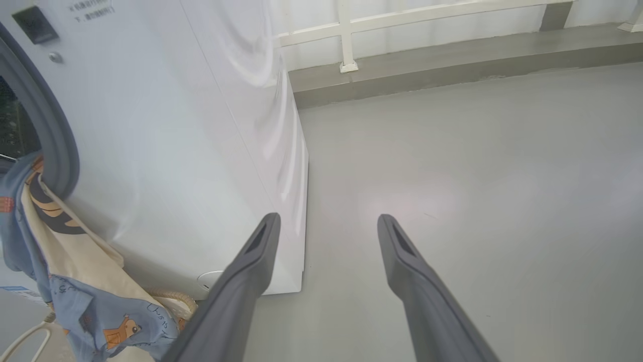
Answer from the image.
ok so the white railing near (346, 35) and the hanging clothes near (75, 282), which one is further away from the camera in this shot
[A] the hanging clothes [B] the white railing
[B]
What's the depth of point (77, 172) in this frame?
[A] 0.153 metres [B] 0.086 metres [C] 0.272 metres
[C]
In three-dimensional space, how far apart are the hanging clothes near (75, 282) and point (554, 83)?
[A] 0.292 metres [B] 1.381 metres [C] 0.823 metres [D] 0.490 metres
[B]
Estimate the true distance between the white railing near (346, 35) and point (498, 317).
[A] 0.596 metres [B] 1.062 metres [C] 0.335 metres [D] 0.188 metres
[B]
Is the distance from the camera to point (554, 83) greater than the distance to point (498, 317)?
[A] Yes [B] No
[A]
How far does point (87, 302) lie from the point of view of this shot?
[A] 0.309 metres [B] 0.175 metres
[A]
